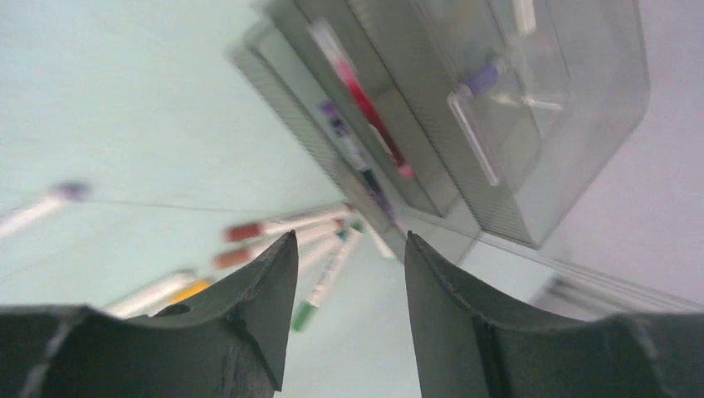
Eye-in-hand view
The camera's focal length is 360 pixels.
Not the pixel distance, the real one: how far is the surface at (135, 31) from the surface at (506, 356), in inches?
11.3 inches
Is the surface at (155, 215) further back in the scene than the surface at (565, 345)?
yep
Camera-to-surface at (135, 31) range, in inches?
9.4 inches
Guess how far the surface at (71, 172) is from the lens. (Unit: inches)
9.3 inches
